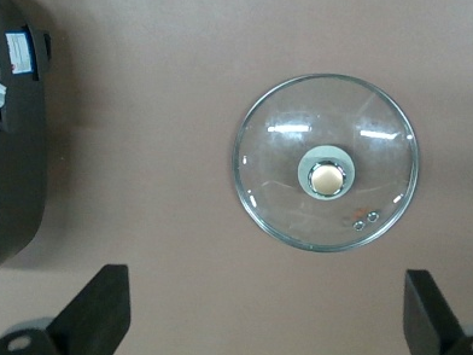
<question>am i left of the lid located at [326, 157]</question>
<answer>Yes.</answer>
<question>Along the gripper's pointing direction, would the lid located at [326, 157] lie beyond a 50 centimeters advance?</question>
<answer>No.</answer>
